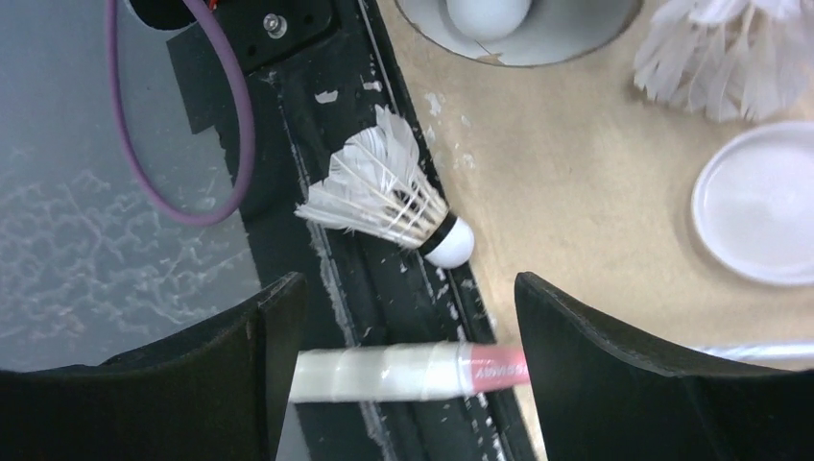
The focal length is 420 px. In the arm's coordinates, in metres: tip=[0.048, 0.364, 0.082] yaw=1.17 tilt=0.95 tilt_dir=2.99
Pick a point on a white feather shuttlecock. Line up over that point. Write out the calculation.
White feather shuttlecock: at (377, 199)
Going straight down, the gripper lands at: (450, 268)
Gap right in the picture ≈ -0.024 m
Gap up in the picture ≈ 0.032 m
Picture right, in the arm's axes = (cos(yaw), sin(yaw)) = (cos(1.17), sin(1.17)) = (0.390, 0.921)
Picture up, in the arm's axes = (-sin(yaw), cos(yaw)) = (-0.921, 0.390)
Move = gap right * picture right + gap up * picture up = -0.024 * (0.390, 0.921) + 0.032 * (-0.921, 0.390) = (-0.039, -0.010) m
Goal = tip + move = (0.048, 0.364) + (-0.039, -0.010) = (0.009, 0.354) m
Distance to move = sqrt((-0.039)^2 + (-0.010)^2) = 0.040 m
Lined up before the move (within 0.02 m)? 0.040 >= 0.02, so no
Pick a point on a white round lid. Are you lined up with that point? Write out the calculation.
White round lid: at (753, 194)
Going straight down, the gripper lands at: (450, 268)
Gap right in the picture ≈ 0.131 m
Gap up in the picture ≈ 0.034 m
Picture right, in the arm's axes = (cos(yaw), sin(yaw)) = (cos(1.17), sin(1.17)) = (0.390, 0.921)
Picture up, in the arm's axes = (-sin(yaw), cos(yaw)) = (-0.921, 0.390)
Move = gap right * picture right + gap up * picture up = 0.131 * (0.390, 0.921) + 0.034 * (-0.921, 0.390) = (0.020, 0.134) m
Goal = tip + move = (0.048, 0.364) + (0.020, 0.134) = (0.068, 0.498) m
Distance to move = sqrt(0.020^2 + 0.134^2) = 0.135 m
Lined up (within 0.02 m)? 0.135 >= 0.02, so no
